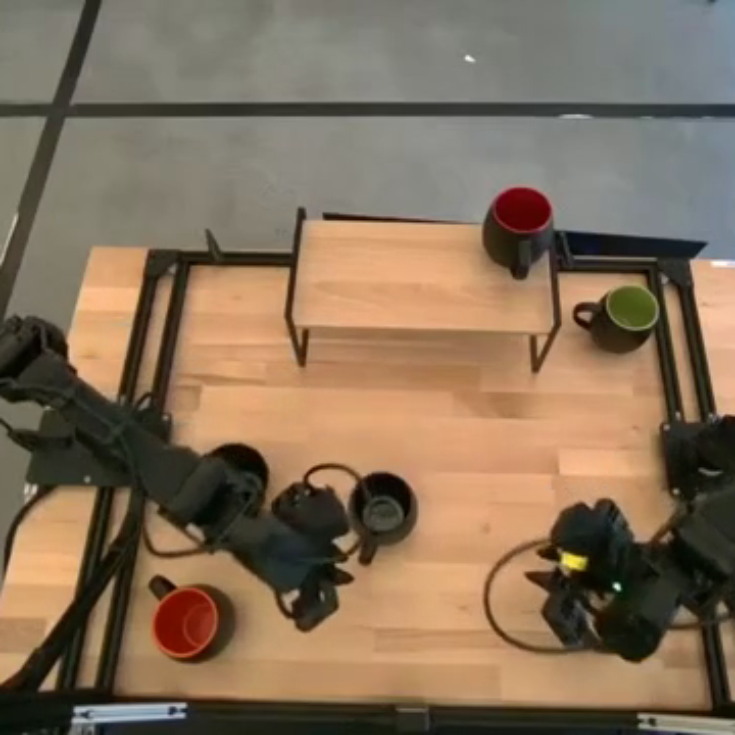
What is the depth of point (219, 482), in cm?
65.6
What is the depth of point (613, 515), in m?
0.79
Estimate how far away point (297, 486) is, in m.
0.81
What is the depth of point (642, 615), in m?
0.61
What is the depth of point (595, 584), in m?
0.73
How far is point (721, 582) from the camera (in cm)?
63.0
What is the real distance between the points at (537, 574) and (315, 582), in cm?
27.7
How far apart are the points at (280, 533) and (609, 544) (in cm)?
36.6
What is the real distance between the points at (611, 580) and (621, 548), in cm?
3.7
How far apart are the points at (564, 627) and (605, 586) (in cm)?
6.6
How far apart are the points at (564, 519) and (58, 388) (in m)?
0.55
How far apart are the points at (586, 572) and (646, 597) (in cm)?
9.7
